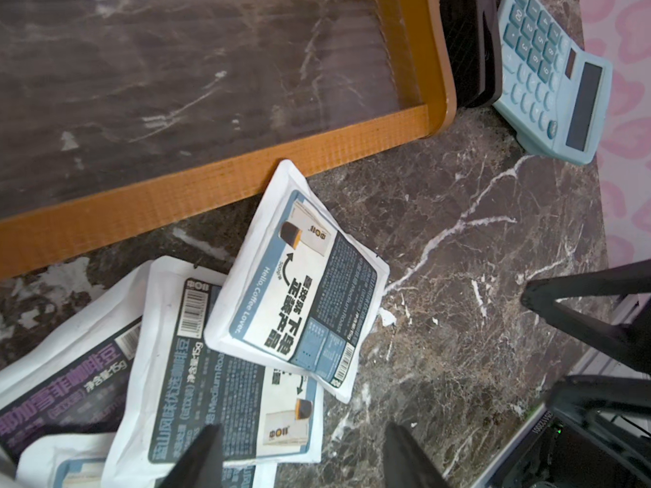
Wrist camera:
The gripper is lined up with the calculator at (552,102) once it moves 23.7 cm to the right and 7.0 cm up.
